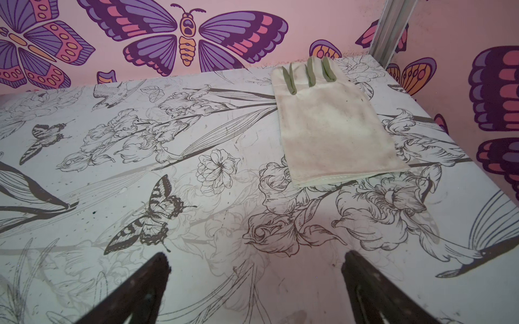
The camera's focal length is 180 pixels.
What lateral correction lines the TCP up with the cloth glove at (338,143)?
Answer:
Roughly 10.2 cm to the right.
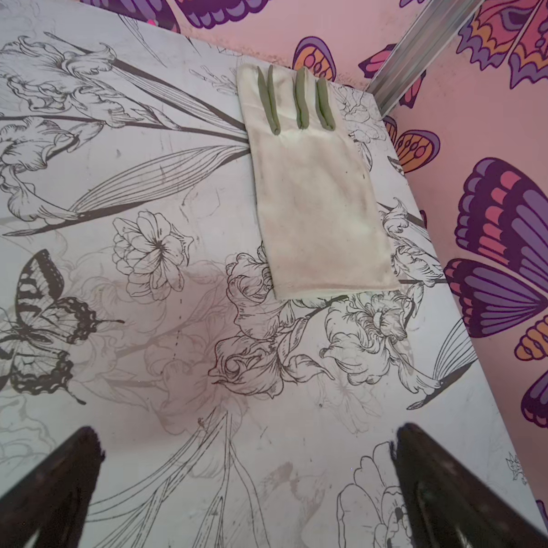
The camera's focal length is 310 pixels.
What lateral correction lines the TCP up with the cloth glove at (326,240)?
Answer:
Roughly 6.8 cm to the right.
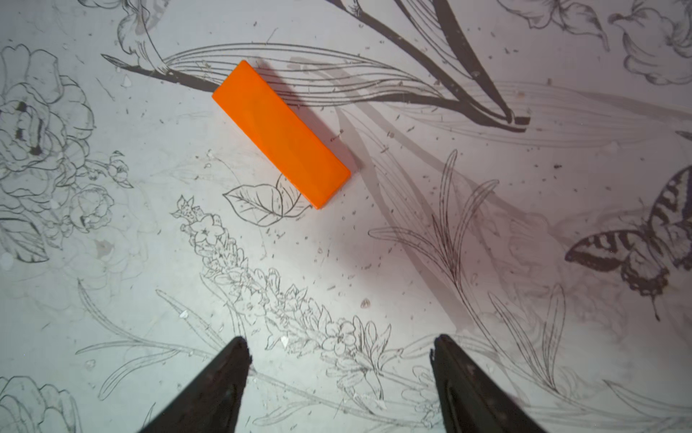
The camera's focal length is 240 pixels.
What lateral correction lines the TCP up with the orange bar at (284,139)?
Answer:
Roughly 3.4 cm to the left.
